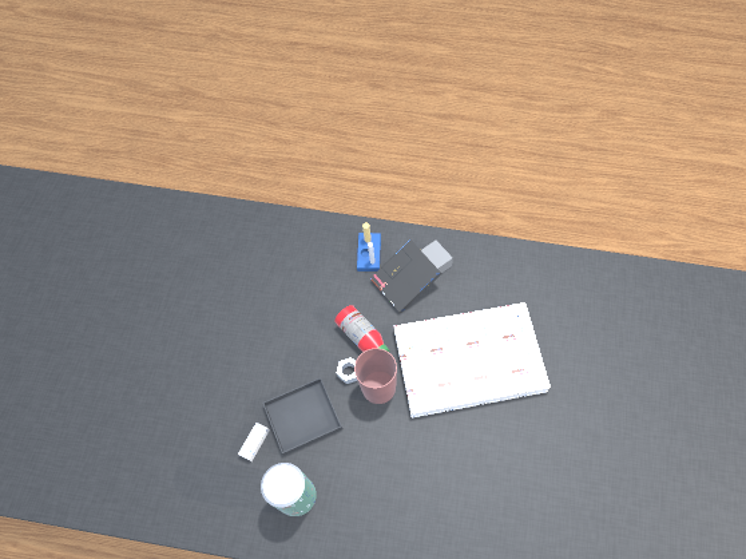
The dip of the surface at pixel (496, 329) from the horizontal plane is 0°.
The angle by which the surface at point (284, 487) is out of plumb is 90°.
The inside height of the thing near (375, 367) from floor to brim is 3.9 inches.
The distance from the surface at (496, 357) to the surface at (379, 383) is 8.5 inches.
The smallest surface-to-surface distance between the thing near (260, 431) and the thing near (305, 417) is 0.3 inches.
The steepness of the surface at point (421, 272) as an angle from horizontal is 24°.
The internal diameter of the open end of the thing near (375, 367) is 2.6 inches.
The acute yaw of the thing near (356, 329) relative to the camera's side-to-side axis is 49°.
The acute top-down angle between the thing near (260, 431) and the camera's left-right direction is 63°.
